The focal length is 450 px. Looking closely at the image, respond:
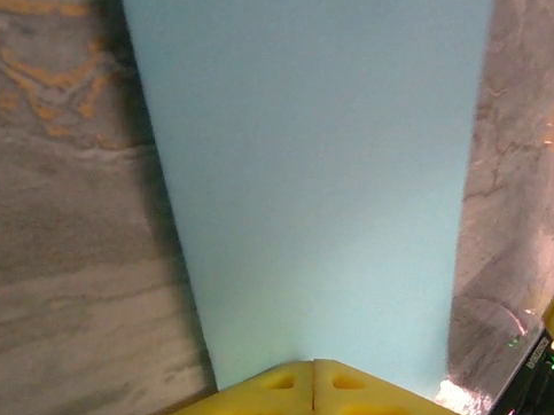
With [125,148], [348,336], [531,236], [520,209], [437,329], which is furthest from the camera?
[531,236]

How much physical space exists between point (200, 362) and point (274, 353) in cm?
1.8

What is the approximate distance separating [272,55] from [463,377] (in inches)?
8.09

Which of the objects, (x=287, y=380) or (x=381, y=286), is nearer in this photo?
(x=287, y=380)

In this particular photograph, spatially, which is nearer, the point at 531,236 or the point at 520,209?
the point at 520,209

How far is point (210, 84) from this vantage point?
6.1 cm

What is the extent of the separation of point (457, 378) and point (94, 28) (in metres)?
0.21

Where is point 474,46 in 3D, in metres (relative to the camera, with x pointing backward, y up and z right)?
(-0.116, 0.042, 0.052)

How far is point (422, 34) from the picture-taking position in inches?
3.75

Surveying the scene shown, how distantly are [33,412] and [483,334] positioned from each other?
0.21 metres

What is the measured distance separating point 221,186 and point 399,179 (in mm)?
54

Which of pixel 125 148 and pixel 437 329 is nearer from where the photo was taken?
pixel 125 148

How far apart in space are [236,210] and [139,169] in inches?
0.69

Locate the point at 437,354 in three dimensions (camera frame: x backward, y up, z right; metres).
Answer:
(-0.171, -0.058, 0.063)

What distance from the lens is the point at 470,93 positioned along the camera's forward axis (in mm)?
123

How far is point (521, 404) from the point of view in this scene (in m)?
0.34

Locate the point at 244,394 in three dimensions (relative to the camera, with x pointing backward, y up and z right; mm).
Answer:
(-75, -31, -5)

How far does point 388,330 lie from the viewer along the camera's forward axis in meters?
0.13

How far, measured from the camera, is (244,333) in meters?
0.08

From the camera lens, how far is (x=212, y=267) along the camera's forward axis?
7.1cm

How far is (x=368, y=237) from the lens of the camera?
0.10m

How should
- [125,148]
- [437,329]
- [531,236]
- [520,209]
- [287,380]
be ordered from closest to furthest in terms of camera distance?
[125,148]
[287,380]
[437,329]
[520,209]
[531,236]

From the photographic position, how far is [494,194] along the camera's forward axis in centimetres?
16.4
